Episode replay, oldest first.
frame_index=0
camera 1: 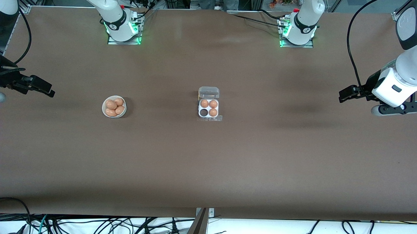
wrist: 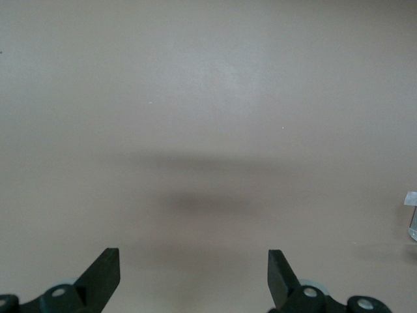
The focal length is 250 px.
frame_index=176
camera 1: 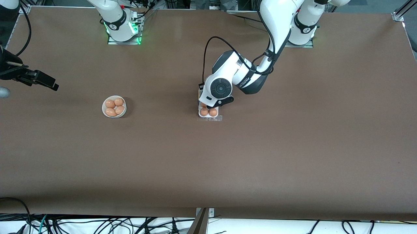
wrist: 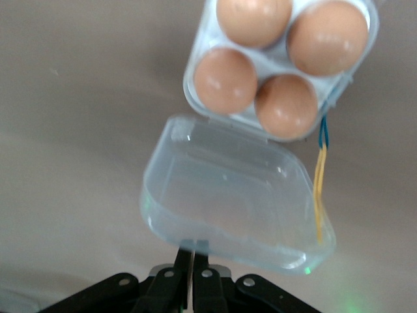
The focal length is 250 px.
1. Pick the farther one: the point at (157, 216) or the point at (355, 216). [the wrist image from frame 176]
the point at (355, 216)
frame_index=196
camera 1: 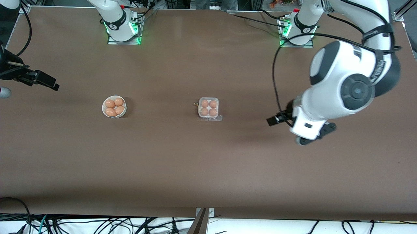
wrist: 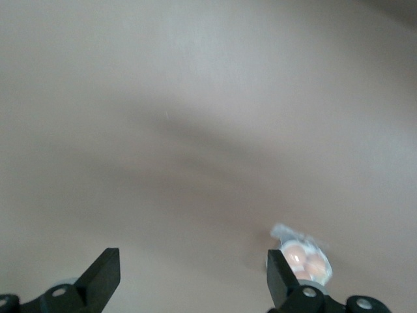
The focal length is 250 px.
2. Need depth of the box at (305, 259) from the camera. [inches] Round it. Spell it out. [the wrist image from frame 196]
nineteen inches
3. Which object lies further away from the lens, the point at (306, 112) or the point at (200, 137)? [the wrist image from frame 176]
the point at (200, 137)
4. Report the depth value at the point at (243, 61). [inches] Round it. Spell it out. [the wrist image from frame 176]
six inches
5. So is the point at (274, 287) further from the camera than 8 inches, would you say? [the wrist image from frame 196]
no
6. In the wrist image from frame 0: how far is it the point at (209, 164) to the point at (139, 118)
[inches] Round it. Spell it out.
seven inches
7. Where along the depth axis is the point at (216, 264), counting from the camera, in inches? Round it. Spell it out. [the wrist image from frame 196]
twenty-two inches
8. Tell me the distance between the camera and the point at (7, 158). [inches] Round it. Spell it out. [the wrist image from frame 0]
twenty-two inches
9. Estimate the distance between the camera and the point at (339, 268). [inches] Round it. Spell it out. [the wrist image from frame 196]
twenty-two inches
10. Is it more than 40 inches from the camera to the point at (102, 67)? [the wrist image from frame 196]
no
